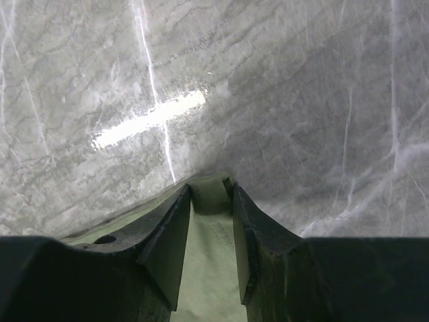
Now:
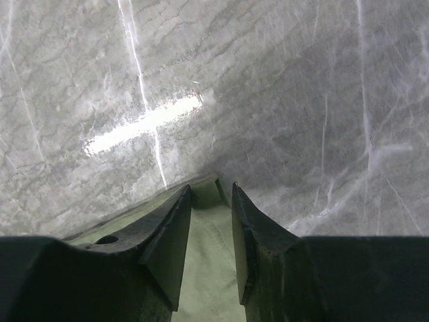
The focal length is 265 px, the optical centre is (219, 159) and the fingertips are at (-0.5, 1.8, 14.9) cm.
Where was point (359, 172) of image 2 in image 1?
[384, 172]
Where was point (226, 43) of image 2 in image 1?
[243, 30]
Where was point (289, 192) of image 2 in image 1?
[307, 192]
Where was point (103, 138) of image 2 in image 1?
[110, 132]
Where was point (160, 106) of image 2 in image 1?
[171, 99]
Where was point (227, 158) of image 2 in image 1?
[241, 155]
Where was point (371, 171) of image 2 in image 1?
[396, 171]
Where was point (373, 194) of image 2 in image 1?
[397, 196]
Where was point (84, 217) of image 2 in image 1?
[89, 214]
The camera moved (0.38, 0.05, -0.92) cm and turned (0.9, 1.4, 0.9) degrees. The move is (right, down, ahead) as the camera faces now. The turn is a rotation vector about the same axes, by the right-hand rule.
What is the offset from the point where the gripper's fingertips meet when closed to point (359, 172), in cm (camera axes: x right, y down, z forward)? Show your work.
In image 1: (384, 172)
Lens distortion: small
Corrected for the turn = (384, 172) rotated by (-0.9, -1.4, -0.9) degrees = (375, 173)
Parallax in x = 375 − 359 = 16 px
Pixels from centre = 375 − 219 = 156 px
Depth = (focal length × move right − pixels from centre × move ahead) ÷ parallax = (265 × 0.38 − 156 × (-0.92)) ÷ 16 = (100.7 − (-143.52)) ÷ 16 = 244.22 ÷ 16 = 15.3 cm
Right of the camera = (x − centre x) × depth ÷ focal length = (359 − 219) × 15.3 ÷ 265 = 8.1 cm
Down from the camera = (y − centre y) × depth ÷ focal length = (172 − 159) × 15.3 ÷ 265 = 0.8 cm
From the fingertips = (right, down, depth) − fingertips = (8.1, 0.8, 15.3) − (-0.5, 1.8, 14.9) = (8.6, -1.0, 0.4) cm
Would closing now pinch that exact spot? no
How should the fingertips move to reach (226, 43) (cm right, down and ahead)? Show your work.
In image 1: (243, 30)
Lens distortion: small
Corrected for the turn = (243, 30) rotated by (-0.9, -1.4, -0.9) degrees = (234, 35)
Parallax in x = 234 − 226 = 8 px, too small to triangulate
Depth ≈ 13.2 cm
Right of the camera = (x − centre x) × depth ÷ focal length = (226 − 219) × 13.2 ÷ 265 = 0.3 cm
Down from the camera = (y − centre y) × depth ÷ focal length = (43 − 159) × 13.2 ÷ 265 = -5.8 cm
From the fingertips = (right, down, depth) − fingertips = (0.3, -5.8, 13.2) − (-0.5, 1.8, 14.9) = (0.8, -7.6, -1.7) cm
Would closing now pinch that exact spot? no
